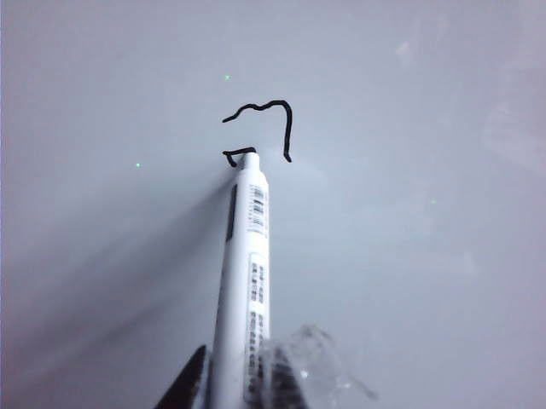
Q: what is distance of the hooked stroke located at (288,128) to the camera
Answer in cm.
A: I'd estimate 17 centimetres.
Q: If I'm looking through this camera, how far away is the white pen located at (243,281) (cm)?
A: It's 11 centimetres away.
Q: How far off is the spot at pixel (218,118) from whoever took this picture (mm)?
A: 171 millimetres, roughly.
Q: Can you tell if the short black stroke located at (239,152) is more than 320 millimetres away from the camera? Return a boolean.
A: False
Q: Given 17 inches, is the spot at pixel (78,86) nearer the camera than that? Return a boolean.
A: True
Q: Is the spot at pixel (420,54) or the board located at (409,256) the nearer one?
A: The spot at pixel (420,54) is closest.
